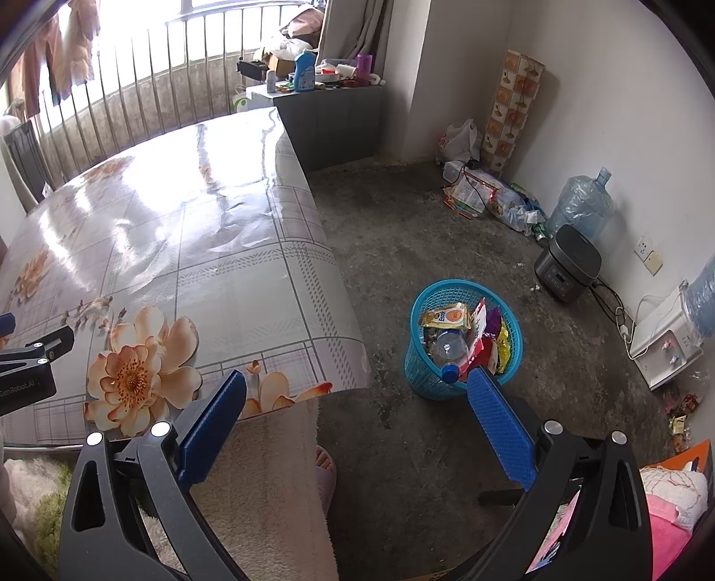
camera depth of the spot at pixel (359, 247): 94 cm
depth of the spot at pixel (415, 73): 95 cm
the spot at pixel (319, 193) z-depth: 111 cm
camera depth of the spot at pixel (340, 503): 48 cm
the spot at pixel (572, 251) depth value: 77 cm
the spot at pixel (137, 301) depth value: 19 cm
camera-to-spot at pixel (285, 222) distance: 26 cm
3D dist the spot at pixel (285, 222) to the spot at pixel (572, 251): 101 cm
